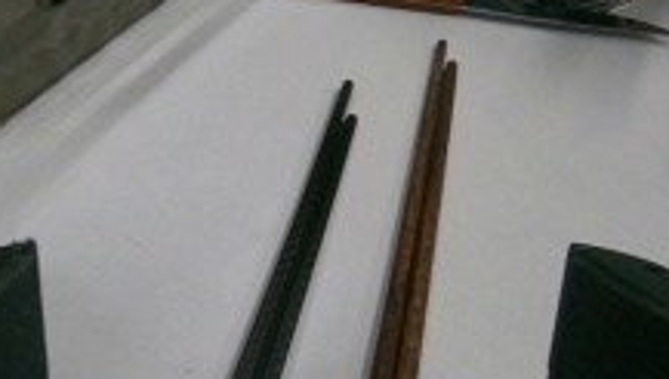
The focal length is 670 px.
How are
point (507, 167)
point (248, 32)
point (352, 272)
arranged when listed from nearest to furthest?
point (352, 272), point (507, 167), point (248, 32)

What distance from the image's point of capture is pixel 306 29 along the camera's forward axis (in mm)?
299

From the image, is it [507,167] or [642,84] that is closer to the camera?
[507,167]

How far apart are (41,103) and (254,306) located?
0.110m

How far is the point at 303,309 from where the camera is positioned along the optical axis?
0.640ft

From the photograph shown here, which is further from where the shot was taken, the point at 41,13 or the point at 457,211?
the point at 457,211

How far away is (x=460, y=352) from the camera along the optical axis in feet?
0.649

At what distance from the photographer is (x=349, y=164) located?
243 mm

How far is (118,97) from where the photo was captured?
24.0cm

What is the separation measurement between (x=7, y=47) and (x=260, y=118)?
9.1cm

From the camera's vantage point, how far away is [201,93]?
25.2cm

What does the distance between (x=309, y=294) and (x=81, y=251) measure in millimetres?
69

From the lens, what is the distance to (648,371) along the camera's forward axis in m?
0.082

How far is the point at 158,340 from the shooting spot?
0.175 m

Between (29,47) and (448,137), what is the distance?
0.502ft

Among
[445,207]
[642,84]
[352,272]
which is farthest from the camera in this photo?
[642,84]

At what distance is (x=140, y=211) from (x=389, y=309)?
0.083 meters

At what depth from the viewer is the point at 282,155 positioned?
23.8 cm

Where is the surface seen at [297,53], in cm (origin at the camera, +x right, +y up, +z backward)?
(-1.6, 5.6, -28.5)

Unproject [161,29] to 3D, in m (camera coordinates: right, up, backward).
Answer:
(-0.072, 0.066, -0.275)

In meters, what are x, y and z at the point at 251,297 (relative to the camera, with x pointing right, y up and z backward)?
(-0.025, -0.032, -0.193)

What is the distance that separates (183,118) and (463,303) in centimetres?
11.6
